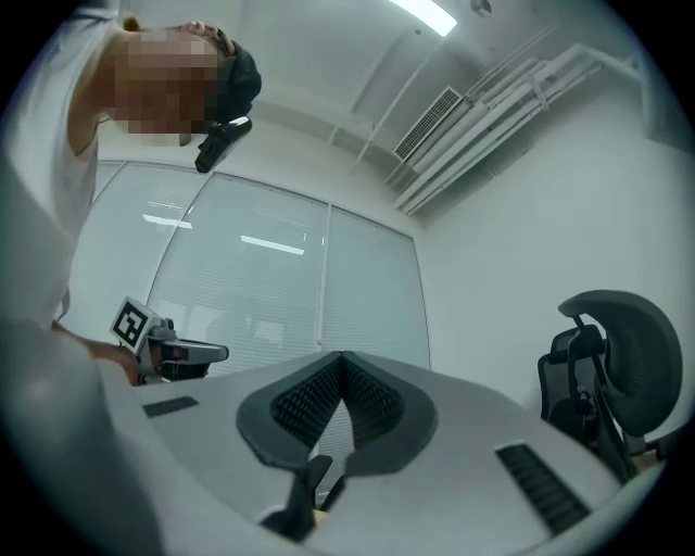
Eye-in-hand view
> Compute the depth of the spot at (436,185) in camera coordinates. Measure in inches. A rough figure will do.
62 inches
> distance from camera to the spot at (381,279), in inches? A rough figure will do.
56 inches
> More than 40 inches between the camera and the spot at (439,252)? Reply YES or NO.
YES
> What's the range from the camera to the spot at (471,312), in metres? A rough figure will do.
1.25 metres
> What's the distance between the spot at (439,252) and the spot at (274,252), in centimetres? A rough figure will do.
173 centimetres
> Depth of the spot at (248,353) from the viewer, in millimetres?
791 millimetres
